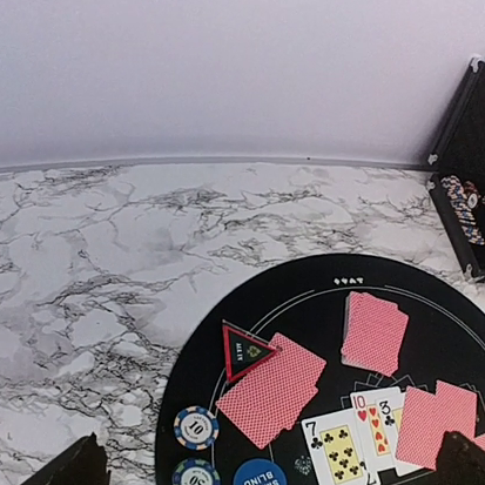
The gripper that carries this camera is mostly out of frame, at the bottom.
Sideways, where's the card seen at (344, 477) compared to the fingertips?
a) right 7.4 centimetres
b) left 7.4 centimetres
a
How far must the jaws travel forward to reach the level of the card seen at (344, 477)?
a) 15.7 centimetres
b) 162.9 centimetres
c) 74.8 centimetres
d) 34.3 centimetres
a
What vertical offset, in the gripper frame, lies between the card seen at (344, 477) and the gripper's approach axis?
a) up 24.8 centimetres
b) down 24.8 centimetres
b
